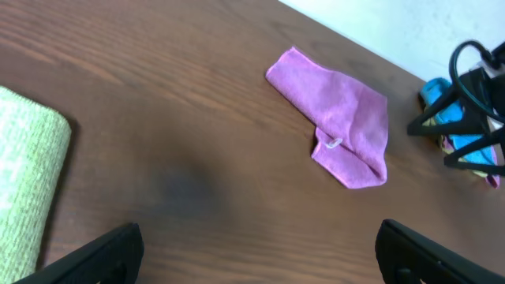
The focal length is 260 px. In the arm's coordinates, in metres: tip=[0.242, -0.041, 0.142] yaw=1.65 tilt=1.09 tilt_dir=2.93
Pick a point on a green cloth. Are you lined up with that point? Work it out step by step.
Green cloth: at (34, 126)
Going straight down, the gripper lands at: (161, 268)
Offset right in the image: about -0.111 m
Offset up in the image: about 0.079 m
Image right, in the arm's axes = (cos(yaw), sin(yaw)) = (cos(1.65), sin(1.65)) = (-0.079, 0.997)
Image up, in the arm's axes = (-sin(yaw), cos(yaw)) = (-0.997, -0.079)
Move = offset right * image right + offset up * image up = -0.111 * (-0.079, 0.997) + 0.079 * (-0.997, -0.079) = (-0.070, -0.117) m
New position = tip + move = (0.242, -0.041) + (-0.070, -0.117) = (0.172, -0.158) m
Length of the move = sqrt((-0.070)^2 + (-0.117)^2) = 0.136 m
Lined up (within 0.02 m)? 0.136 >= 0.02, so no
